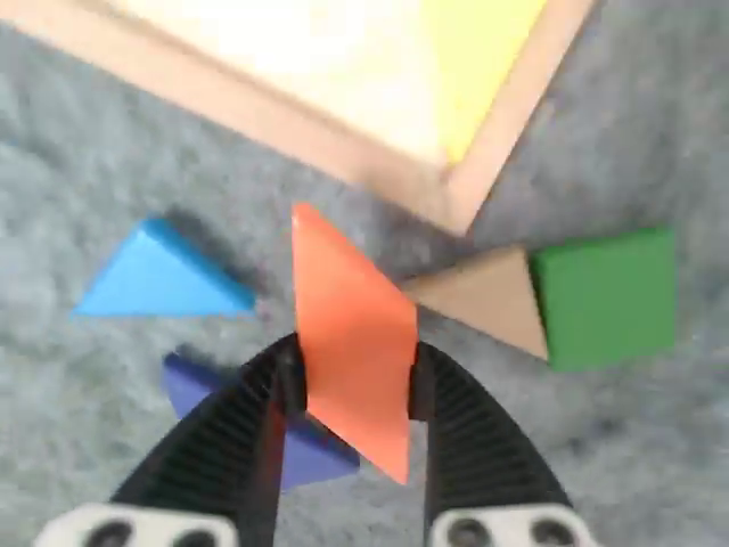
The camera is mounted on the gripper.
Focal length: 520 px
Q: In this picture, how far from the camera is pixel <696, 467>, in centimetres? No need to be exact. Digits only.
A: 17
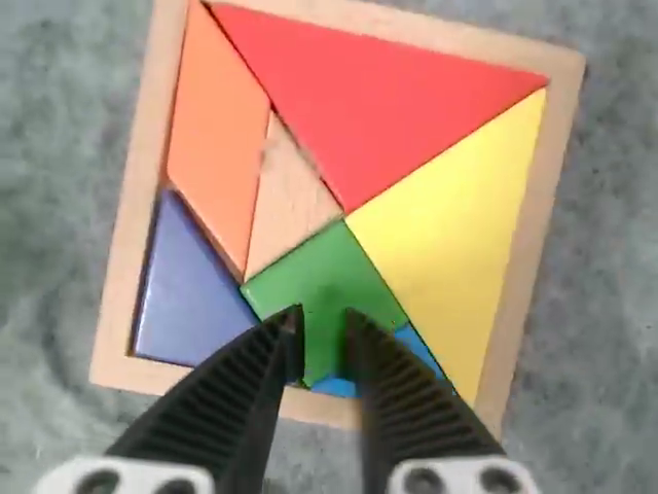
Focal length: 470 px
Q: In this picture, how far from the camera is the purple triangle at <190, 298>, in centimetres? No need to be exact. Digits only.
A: 14
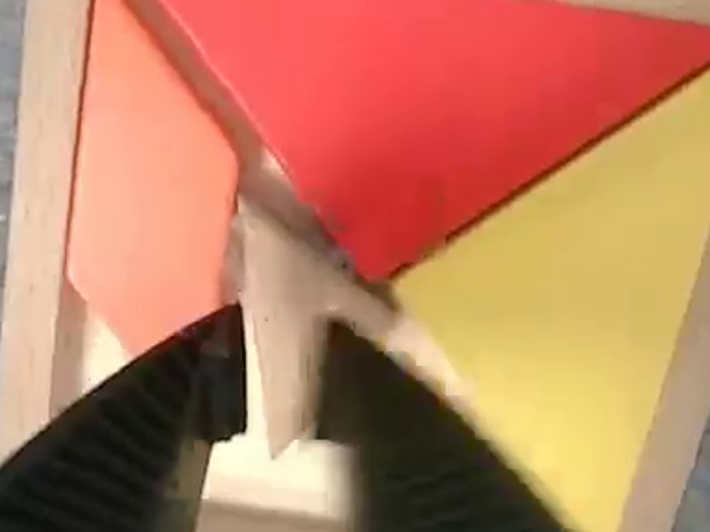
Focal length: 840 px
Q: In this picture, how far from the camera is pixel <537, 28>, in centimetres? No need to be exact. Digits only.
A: 13
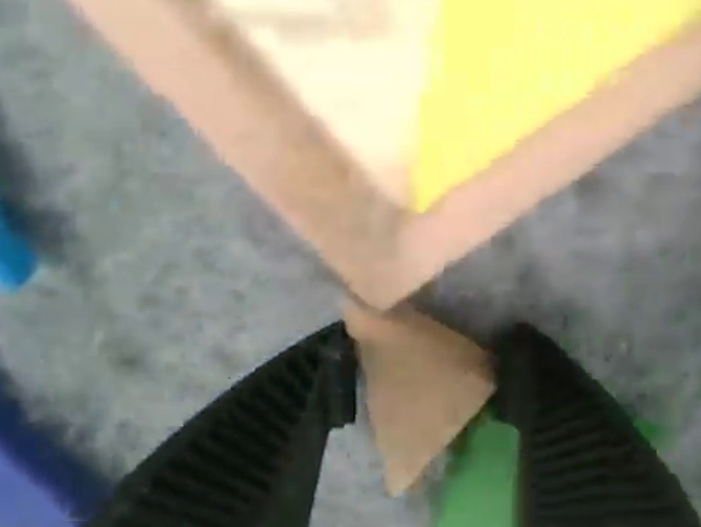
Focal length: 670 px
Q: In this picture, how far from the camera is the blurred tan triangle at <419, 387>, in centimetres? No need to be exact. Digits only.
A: 12
